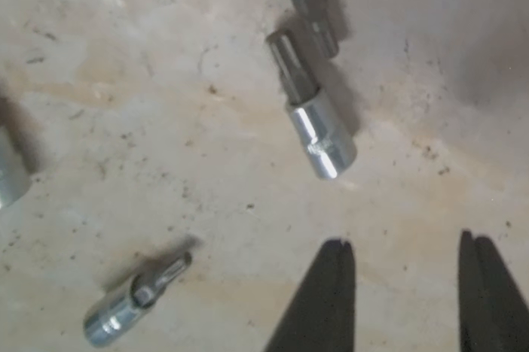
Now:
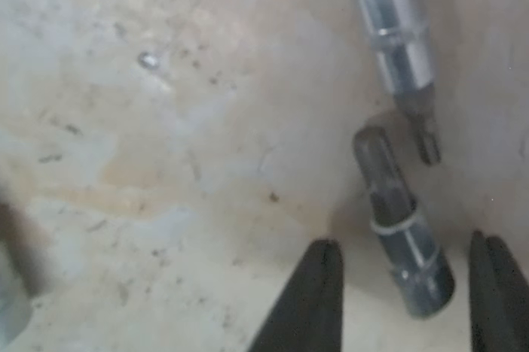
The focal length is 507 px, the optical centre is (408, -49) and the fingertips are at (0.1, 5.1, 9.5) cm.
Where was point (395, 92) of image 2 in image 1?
out of view
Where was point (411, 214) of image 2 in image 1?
[313, 97]
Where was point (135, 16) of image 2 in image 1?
out of view
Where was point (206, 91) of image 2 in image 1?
[151, 3]
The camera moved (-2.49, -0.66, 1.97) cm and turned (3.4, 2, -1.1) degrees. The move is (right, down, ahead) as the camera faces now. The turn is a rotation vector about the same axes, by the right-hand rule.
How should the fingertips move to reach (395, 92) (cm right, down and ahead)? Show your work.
Match in image 1: out of view, so can't triangulate
Depth ≈ 8.0 cm
Right of the camera = (x − centre x) × depth ÷ focal length = (395 − 408) × 8.0 ÷ 507 = -0.2 cm
Down from the camera = (y − centre y) × depth ÷ focal length = (92 − (-49)) × 8.0 ÷ 507 = 2.2 cm
From the fingertips = (right, down, depth) − fingertips = (-0.2, 2.2, 8.0) − (0.1, 5.1, 9.5) = (-0.3, -2.9, -1.5) cm
Would closing now pinch that exact spot? no
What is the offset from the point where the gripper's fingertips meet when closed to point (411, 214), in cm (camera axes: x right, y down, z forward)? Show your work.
Match in image 1: (313, 97)
Lens distortion: small
Corrected for the turn = (313, 97) rotated by (-3.4, -2, 1.1) degrees = (289, 129)
Parallax in x = 289 − 411 = -122 px
Pixels from centre = 289 − 408 = -119 px
Depth = (focal length × move right − pixels from centre × move ahead) ÷ parallax = (507 × (-2.49) − (-119) × 1.97) ÷ (-122) = (-1262.43 − (-234.43)) ÷ (-122) = -1028 ÷ (-122) = 8.4 cm
Right of the camera ≈ 0.1 cm
Down from the camera ≈ 4.1 cm
From the fingertips = (right, down, depth) − fingertips = (0.1, 4.1, 8.4) − (0.1, 5.1, 9.5) = (0.0, -1.0, -1.1) cm
Would closing now pinch that exact spot? maybe
